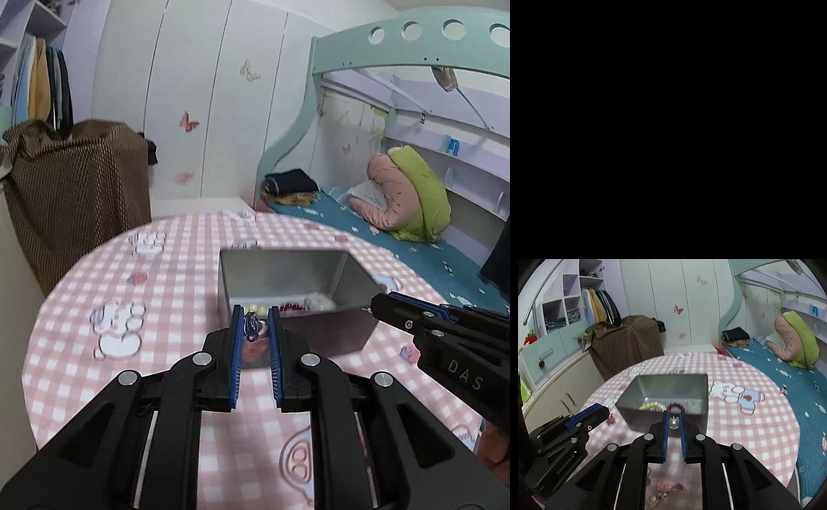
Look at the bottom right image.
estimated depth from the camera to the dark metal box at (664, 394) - 0.260 m
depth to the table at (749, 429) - 0.168 m
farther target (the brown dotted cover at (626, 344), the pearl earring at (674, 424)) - The brown dotted cover
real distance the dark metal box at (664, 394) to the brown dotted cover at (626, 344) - 0.680 m
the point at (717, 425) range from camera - 0.193 m
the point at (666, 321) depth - 1.351 m
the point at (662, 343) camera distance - 1.521 m
